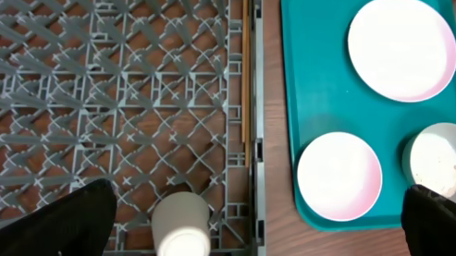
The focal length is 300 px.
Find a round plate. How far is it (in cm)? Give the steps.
Pixel: (401, 42)
Edge pixels: (351, 23), (453, 74)
Apparent size = sqrt((453 - 351)^2 + (74 - 23)^2) = 114 px
Real size ≈ 18.5 cm
Distance = focal length * real size / apparent size = 300 * 18.5 / 114 = 48.7 cm
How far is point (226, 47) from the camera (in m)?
0.480
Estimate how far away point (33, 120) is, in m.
0.442
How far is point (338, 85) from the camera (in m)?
0.491
